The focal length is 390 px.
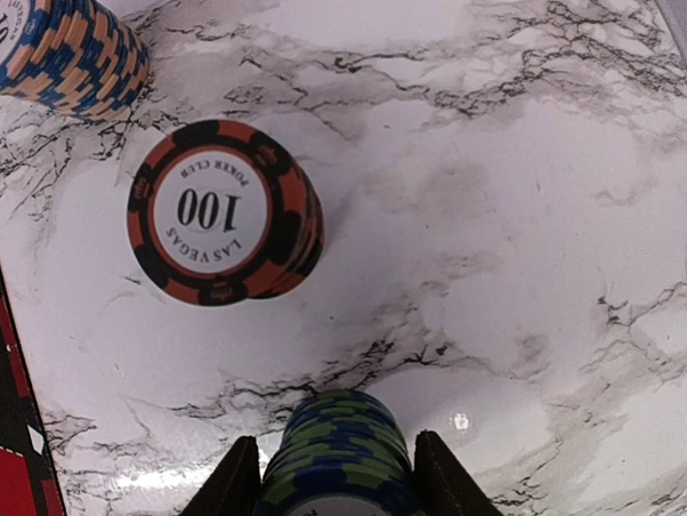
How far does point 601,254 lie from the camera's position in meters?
0.125

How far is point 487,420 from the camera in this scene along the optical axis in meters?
0.127

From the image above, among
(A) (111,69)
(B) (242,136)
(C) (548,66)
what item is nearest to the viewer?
(B) (242,136)

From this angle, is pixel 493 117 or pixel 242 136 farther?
pixel 493 117

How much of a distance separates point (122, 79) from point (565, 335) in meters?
0.180

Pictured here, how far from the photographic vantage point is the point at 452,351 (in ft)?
0.414

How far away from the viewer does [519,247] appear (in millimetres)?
125

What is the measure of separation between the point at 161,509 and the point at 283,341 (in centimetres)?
9.5

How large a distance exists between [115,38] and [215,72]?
0.125 feet

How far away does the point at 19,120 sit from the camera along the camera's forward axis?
0.125 meters

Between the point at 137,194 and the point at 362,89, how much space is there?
0.267 feet

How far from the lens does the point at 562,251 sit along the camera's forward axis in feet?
0.410

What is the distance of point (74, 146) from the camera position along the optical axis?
12.5 centimetres

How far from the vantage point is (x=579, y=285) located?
0.125m

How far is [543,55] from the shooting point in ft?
0.405

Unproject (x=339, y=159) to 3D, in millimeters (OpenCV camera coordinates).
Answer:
(-1, -32, 125)

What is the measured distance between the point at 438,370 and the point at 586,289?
0.204ft

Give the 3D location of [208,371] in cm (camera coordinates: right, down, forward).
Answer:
(-4.7, 3.9, 12.7)

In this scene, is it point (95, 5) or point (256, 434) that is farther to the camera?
point (256, 434)

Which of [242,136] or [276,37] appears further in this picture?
[276,37]

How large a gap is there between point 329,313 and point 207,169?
65 millimetres

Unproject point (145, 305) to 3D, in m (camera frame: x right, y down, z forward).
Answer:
(-0.070, 0.017, 0.127)

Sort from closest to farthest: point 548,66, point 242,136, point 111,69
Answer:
point 242,136 < point 111,69 < point 548,66
